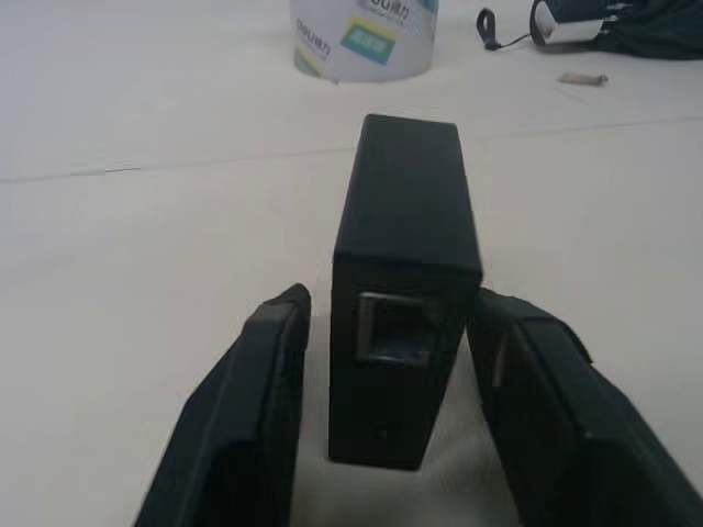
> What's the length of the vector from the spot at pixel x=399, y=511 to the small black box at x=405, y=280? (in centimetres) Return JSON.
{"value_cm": 5.1}
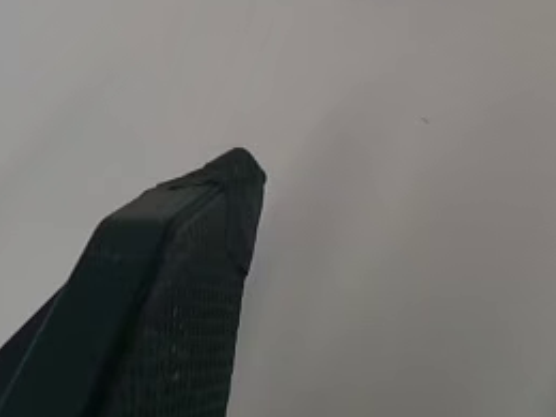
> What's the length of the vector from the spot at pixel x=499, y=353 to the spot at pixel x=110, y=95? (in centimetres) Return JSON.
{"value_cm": 9.8}
